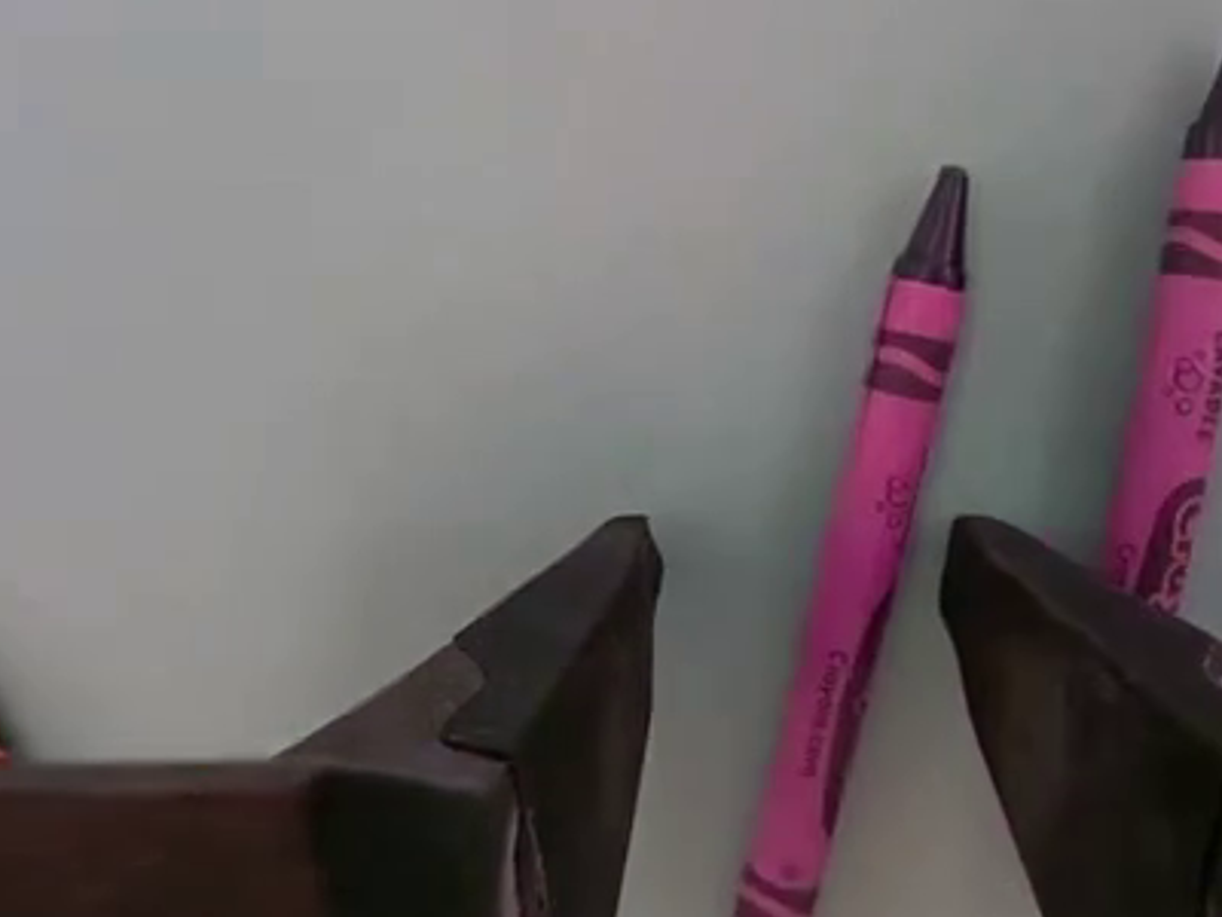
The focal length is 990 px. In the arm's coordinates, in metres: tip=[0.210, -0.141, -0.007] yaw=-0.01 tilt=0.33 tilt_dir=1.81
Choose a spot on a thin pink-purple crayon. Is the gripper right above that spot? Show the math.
Thin pink-purple crayon: at (863, 524)
Spot straight below the gripper: (804, 571)
Gap right in the image ≈ 0.006 m
Gap up in the image ≈ 0.007 m
Image right, in the arm's axes = (cos(yaw), sin(yaw)) = (cos(-0.01), sin(-0.01)) = (1.000, -0.010)
Image up, in the arm's axes = (-sin(yaw), cos(yaw)) = (0.010, 1.000)
Move = gap right * image right + gap up * image up = 0.006 * (1.000, -0.010) + 0.007 * (0.010, 1.000) = (0.006, 0.007) m
Goal = tip + move = (0.210, -0.141) + (0.006, 0.007) = (0.216, -0.134) m
Length of the move = sqrt(0.006^2 + 0.007^2) = 0.009 m
Lined up (within 0.02 m)? 0.009 < 0.02, so yes
